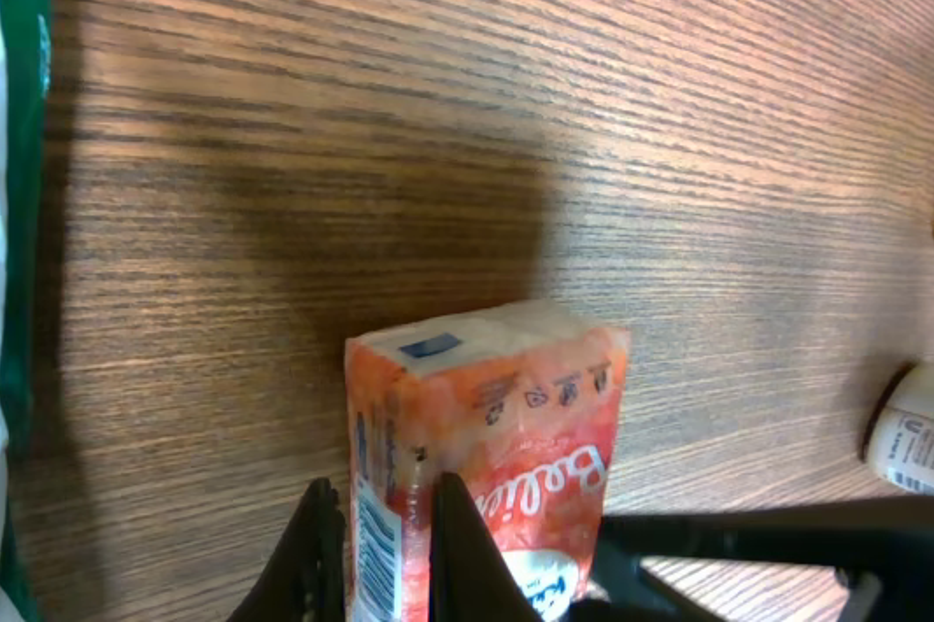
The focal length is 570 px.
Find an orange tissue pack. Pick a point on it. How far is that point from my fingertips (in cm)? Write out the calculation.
Where the fingertips would meet: at (396, 509), depth ≈ 9.5 cm
Orange tissue pack: at (484, 388), depth ≈ 9.6 cm
Forward = object depth − fingertip depth = 9.6 − 9.5 = 0.1 cm
Right of the fingertips ≈ 1.5 cm
Down from the fingertips ≈ -2.0 cm
Straight-line distance = √(forward² + right² + down²) = √(0.1² + 1.5² + (-2.0)²) = 2.5 cm
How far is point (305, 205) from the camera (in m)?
0.099
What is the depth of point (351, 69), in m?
0.096
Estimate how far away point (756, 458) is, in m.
0.229
